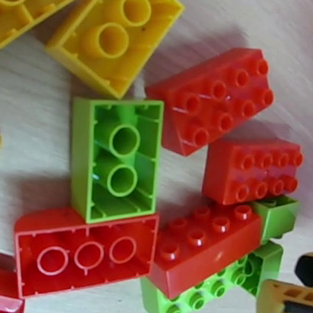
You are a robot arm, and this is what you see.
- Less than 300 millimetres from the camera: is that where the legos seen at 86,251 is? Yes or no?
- Yes
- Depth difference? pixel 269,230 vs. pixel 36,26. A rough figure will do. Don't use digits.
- Sixty-three millimetres
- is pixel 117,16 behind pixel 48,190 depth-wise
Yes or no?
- No
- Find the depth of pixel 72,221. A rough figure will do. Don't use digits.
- One hundred thirty-eight millimetres
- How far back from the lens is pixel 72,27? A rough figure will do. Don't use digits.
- One hundred fifteen millimetres
